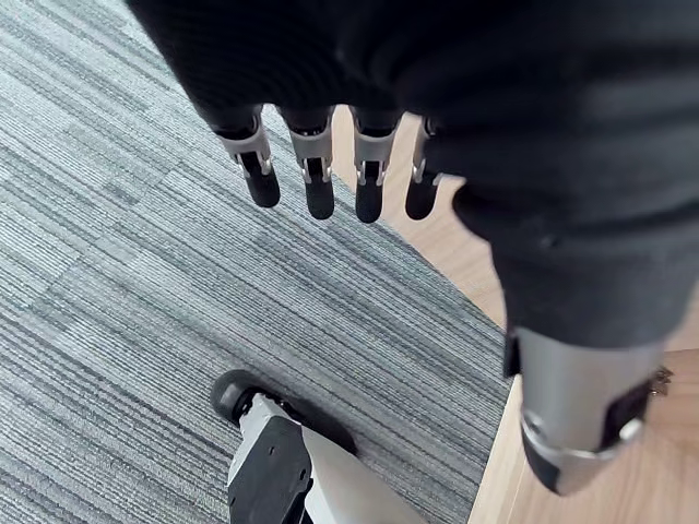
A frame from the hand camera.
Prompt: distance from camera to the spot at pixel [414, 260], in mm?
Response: 529 millimeters, roughly.

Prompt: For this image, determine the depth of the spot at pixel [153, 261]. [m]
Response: About 0.440 meters.

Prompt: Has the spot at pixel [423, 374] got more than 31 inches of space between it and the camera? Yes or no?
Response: no

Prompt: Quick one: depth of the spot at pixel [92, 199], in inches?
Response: Estimated at 17.6 inches.

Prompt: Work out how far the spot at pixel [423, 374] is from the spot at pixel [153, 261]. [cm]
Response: About 40.2 centimeters.

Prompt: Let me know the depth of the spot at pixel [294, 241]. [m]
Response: Estimated at 0.494 meters.

